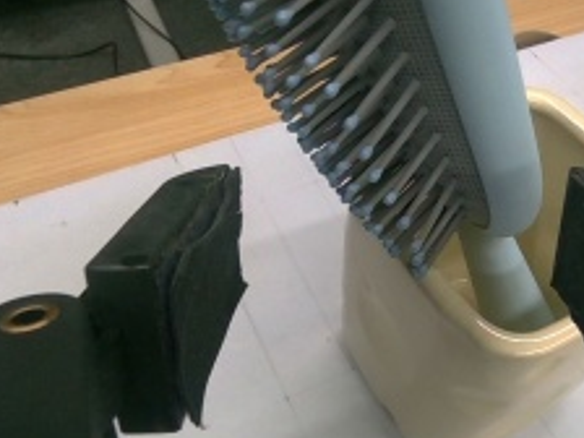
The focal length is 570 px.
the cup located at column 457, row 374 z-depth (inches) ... 5.8
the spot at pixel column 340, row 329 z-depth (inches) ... 9.9
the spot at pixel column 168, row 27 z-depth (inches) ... 61.5
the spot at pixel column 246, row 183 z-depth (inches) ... 12.0
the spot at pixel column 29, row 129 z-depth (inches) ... 14.2
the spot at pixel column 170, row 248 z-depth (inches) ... 3.2
